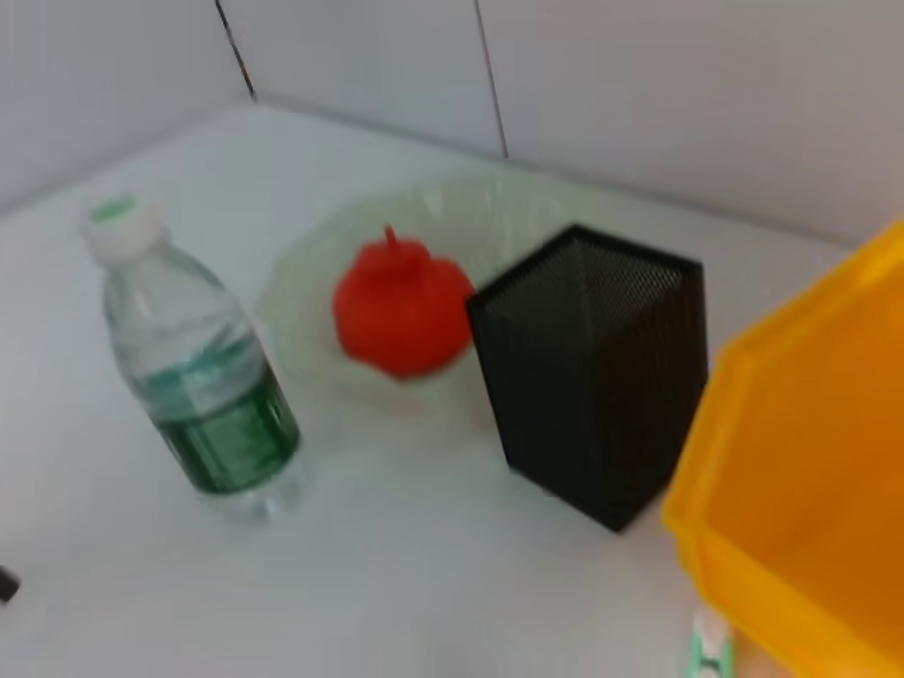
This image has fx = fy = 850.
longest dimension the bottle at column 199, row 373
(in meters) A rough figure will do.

Roughly 0.16 meters.

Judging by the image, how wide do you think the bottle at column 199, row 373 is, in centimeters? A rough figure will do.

Roughly 6 centimeters.

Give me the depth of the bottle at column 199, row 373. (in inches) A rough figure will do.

Roughly 15 inches.

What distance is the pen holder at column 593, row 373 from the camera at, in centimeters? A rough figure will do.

Roughly 32 centimeters.

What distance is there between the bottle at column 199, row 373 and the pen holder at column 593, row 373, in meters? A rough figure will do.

Roughly 0.18 meters.

